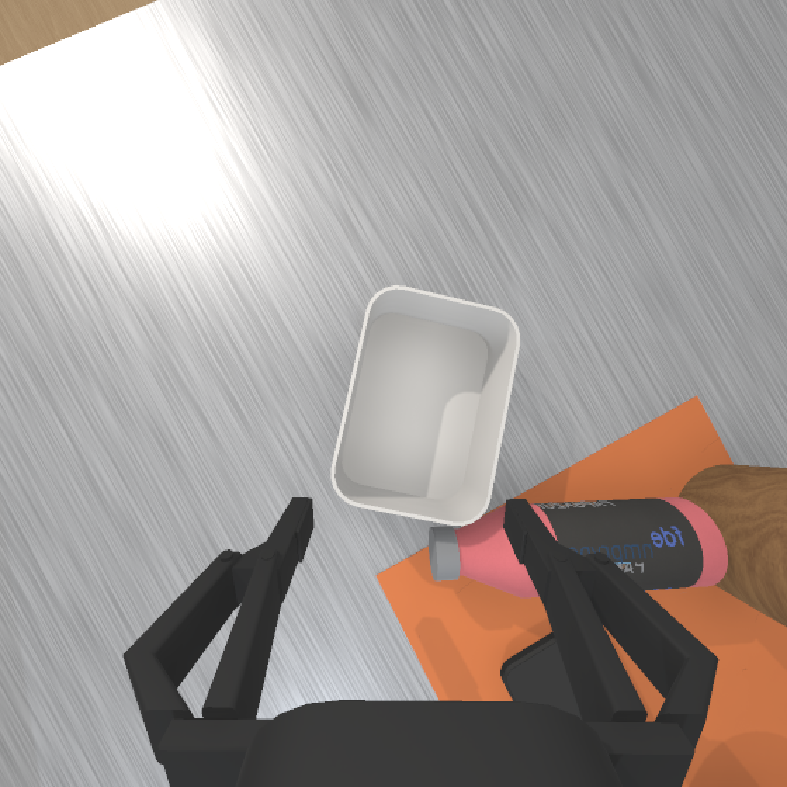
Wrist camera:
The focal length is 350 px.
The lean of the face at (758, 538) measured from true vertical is 3°.
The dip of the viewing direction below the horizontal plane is 85°.
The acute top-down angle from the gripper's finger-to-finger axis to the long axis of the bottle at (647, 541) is 2°.
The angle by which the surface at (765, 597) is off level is 86°.
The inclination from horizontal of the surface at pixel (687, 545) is 15°.
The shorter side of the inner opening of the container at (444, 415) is 3.4 inches.
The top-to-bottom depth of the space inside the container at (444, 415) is 1.9 inches.
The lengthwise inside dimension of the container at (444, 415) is 4.8 inches.
